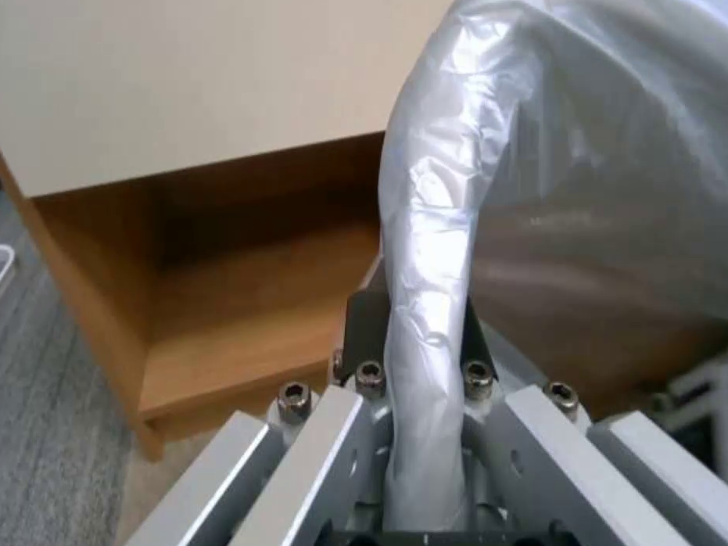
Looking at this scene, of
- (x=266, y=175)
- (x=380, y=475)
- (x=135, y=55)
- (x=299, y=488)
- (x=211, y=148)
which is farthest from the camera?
(x=266, y=175)

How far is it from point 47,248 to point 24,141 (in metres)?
0.076

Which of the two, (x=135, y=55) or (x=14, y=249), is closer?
(x=135, y=55)

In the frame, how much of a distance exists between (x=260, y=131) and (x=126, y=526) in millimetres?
363

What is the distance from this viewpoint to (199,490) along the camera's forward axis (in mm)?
73

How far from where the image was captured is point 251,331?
1.618 ft

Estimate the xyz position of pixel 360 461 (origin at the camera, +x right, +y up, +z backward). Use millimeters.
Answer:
(-1, -33, -89)

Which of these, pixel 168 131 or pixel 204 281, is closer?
pixel 168 131

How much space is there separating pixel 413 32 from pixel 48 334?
634 mm

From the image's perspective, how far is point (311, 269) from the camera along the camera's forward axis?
0.560 m

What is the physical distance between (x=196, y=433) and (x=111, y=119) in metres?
0.315

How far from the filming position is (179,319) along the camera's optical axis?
50.6 cm

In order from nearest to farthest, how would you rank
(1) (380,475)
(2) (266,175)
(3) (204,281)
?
(1) (380,475) → (3) (204,281) → (2) (266,175)

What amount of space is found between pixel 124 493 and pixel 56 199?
0.876ft

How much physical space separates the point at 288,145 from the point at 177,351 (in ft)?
0.906

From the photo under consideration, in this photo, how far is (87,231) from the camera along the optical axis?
0.364 meters

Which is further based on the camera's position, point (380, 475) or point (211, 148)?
point (211, 148)

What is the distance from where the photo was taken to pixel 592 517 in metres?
0.064

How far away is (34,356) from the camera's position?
22.36 inches

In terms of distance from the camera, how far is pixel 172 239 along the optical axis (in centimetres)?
61.3

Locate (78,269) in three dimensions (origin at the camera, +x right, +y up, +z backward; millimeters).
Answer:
(-250, 2, -340)

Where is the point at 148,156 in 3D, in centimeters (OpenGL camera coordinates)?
(-15.7, 6.4, -28.4)

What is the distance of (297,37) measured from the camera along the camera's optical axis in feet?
0.895
